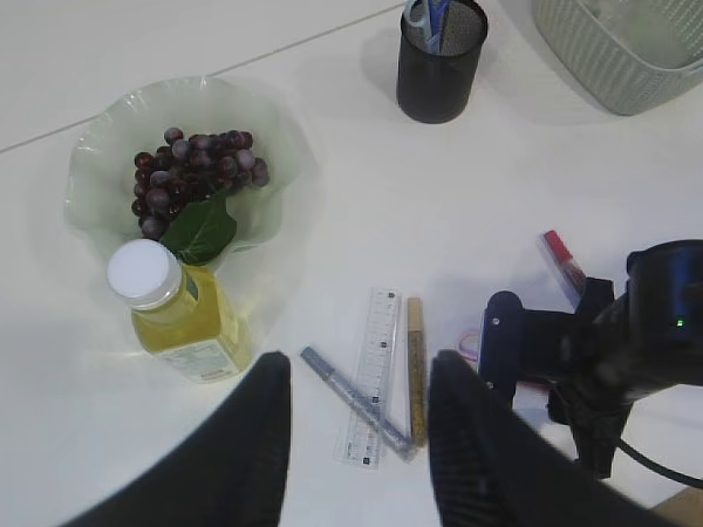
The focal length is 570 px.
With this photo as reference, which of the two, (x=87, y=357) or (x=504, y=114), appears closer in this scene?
(x=87, y=357)

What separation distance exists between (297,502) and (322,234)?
0.795ft

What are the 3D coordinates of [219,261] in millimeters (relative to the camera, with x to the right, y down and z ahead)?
(-119, -2, 521)

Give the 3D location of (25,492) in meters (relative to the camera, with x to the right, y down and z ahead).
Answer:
(-0.274, 0.192, 0.494)

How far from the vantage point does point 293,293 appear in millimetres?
551

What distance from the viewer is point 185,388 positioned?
522 millimetres

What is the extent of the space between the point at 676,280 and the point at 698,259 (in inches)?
0.55

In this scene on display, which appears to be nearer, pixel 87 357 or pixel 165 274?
pixel 165 274

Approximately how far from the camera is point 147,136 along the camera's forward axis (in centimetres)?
59.1

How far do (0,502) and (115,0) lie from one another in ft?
1.841

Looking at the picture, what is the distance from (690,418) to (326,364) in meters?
0.313

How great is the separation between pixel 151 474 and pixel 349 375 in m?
0.450

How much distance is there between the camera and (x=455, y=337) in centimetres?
53.0

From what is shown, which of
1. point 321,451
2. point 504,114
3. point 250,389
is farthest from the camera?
point 504,114

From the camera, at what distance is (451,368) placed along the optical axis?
108 mm

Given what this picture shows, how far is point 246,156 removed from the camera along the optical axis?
20.73 inches

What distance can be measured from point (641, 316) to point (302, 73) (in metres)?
0.477

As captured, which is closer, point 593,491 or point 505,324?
point 593,491

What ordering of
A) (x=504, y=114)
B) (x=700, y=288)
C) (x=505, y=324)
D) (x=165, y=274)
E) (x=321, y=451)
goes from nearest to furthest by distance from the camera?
1. (x=700, y=288)
2. (x=165, y=274)
3. (x=505, y=324)
4. (x=321, y=451)
5. (x=504, y=114)

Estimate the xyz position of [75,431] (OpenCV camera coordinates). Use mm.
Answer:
(-240, 146, 511)

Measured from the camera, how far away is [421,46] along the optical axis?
57.3cm

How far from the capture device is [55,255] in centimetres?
57.4

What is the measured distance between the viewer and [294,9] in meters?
0.682
